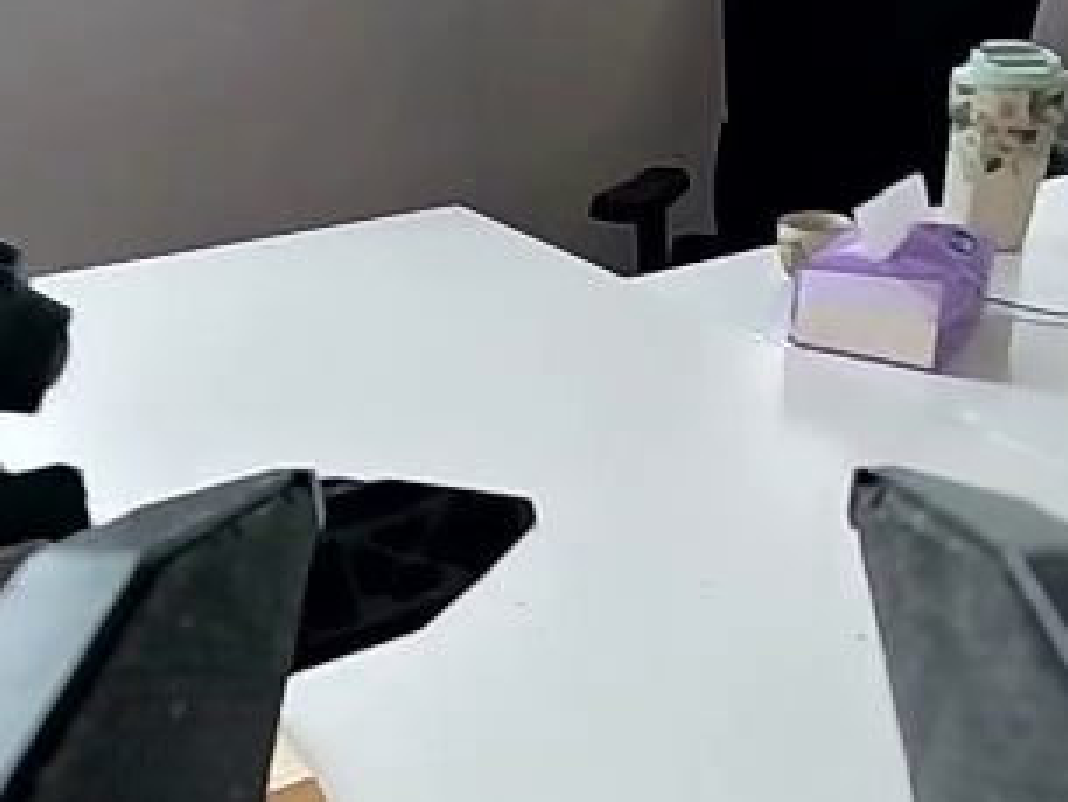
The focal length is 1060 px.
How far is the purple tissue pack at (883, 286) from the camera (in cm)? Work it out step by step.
Physical size ≈ 11.7 cm
Edge pixels: (800, 271), (983, 305)
Apparent size = √((983 - 800)² + (305 - 271)²) = 186 px
Distance = focal length · physical size / apparent size = 1060 · 11.7 / 186 = 66.7 cm
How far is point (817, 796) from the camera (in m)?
0.35
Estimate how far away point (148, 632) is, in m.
0.07
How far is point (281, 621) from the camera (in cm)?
10.0
